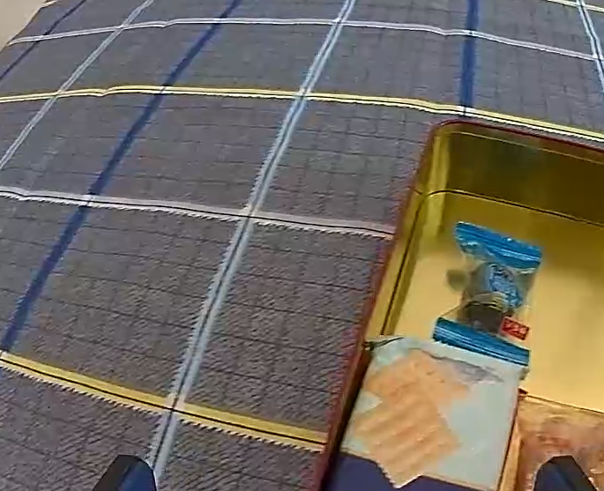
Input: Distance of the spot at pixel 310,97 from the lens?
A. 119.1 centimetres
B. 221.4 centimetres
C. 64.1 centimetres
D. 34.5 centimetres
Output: D
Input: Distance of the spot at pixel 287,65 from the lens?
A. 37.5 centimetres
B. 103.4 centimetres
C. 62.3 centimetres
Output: A
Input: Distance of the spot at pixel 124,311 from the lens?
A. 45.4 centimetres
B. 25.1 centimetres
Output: B
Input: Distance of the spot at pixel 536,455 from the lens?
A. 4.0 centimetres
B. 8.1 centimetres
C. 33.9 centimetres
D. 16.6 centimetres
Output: D
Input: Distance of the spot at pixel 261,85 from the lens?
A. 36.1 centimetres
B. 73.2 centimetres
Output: A
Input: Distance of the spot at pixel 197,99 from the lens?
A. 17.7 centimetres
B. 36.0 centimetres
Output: B
